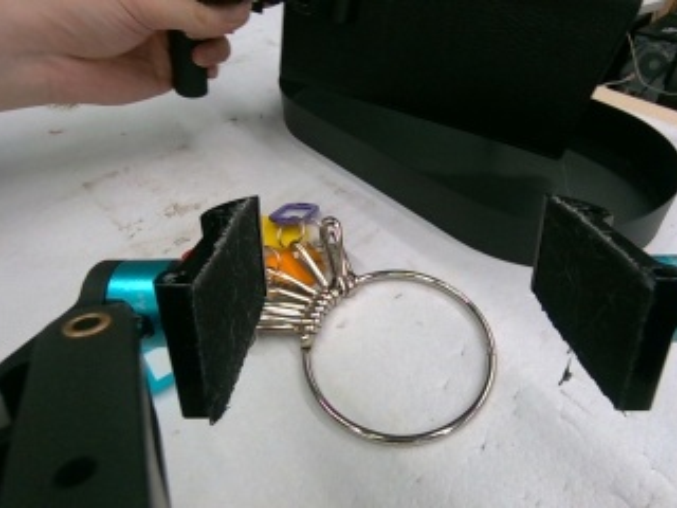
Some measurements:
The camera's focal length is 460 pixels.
The estimated depth of the spot at pixel (348, 41) from the camera is 29cm.
The estimated depth of the spot at pixel (163, 109) from the camera is 39cm.
The estimated depth of the spot at pixel (379, 354) from the camera is 20cm.
The estimated depth of the spot at pixel (656, 333) from the camera is 7cm.
The estimated depth of the spot at pixel (424, 185) from the camera is 25cm.
